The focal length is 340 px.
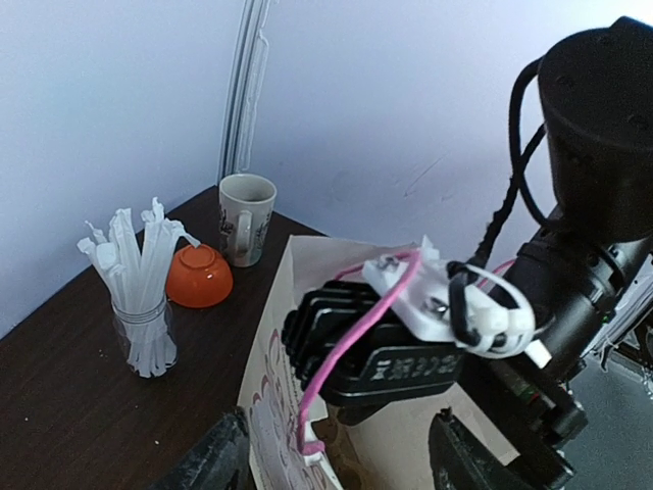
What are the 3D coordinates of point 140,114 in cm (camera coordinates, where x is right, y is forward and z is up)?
(-32.2, 46.9, 23.0)

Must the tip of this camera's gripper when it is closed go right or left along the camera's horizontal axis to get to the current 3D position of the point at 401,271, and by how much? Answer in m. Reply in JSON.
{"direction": "right", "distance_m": 0.020}

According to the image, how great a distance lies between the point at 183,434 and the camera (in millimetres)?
338

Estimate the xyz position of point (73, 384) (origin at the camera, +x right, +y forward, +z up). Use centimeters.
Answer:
(-33.5, 32.9, -16.5)

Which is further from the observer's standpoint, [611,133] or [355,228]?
[355,228]

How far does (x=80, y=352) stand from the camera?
0.363 metres

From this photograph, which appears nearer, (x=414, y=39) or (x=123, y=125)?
(x=123, y=125)

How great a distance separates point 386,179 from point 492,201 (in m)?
0.217

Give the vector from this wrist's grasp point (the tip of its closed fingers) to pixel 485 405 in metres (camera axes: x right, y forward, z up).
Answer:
(0.058, 0.024, -0.007)

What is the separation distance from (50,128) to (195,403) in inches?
16.04

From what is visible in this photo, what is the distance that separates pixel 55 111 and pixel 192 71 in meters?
0.278

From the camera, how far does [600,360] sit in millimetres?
623

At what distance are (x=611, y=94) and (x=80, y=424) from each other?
0.510m

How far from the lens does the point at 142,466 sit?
11.47 inches

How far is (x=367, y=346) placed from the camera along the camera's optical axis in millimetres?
83

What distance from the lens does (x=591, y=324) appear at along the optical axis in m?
0.119

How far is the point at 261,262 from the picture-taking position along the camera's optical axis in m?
0.603

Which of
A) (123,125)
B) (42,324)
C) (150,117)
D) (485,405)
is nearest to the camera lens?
(485,405)

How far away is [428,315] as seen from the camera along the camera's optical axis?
8.7cm

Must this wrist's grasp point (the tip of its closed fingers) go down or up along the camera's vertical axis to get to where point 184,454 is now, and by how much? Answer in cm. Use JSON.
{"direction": "down", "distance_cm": 17.5}

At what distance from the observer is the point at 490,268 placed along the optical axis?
26.93 inches

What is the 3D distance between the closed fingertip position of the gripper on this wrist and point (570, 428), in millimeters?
89

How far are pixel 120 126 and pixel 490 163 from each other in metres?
0.642

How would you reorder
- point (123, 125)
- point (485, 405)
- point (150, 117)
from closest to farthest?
point (485, 405)
point (123, 125)
point (150, 117)

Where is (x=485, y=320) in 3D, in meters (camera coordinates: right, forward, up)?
(0.041, 0.087, -0.018)

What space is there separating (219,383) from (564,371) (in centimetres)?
39.6
